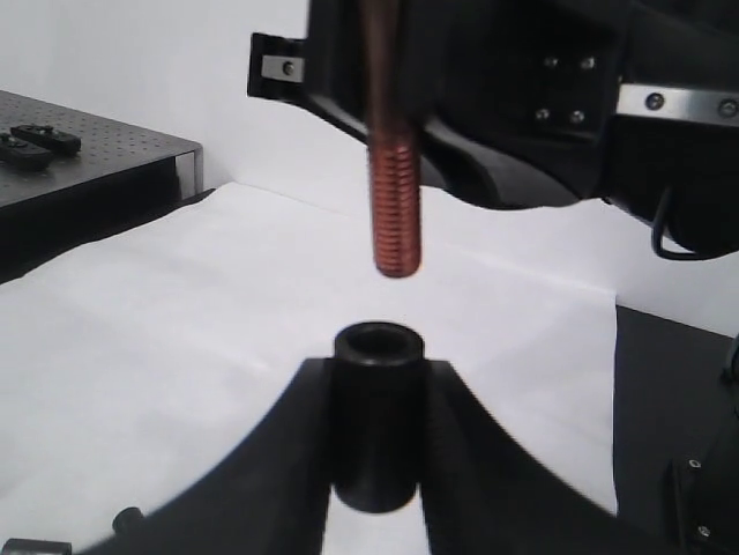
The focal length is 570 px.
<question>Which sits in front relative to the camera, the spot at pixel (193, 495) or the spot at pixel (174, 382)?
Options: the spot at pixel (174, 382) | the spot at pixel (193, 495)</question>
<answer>the spot at pixel (193, 495)</answer>
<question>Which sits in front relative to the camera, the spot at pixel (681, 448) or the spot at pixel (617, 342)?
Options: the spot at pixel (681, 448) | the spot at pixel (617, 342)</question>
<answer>the spot at pixel (681, 448)</answer>
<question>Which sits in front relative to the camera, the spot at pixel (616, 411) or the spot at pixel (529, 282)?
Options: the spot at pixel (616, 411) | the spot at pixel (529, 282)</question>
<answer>the spot at pixel (616, 411)</answer>
